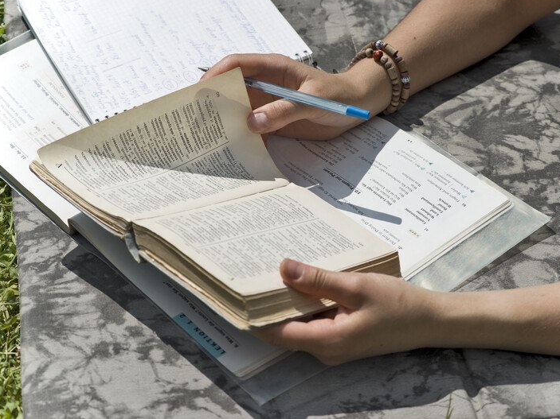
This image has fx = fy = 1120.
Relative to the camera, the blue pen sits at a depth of 0.830 metres.
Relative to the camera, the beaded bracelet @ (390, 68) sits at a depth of 0.916 metres.
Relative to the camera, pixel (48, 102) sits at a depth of 0.906 metres.
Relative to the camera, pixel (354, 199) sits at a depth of 0.841 metres.
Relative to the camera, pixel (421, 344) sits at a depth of 0.747 metres.
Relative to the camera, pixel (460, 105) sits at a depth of 0.956 metres.
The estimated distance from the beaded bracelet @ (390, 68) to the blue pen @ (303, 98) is 0.115 metres.
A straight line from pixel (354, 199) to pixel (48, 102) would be 0.264 metres long.
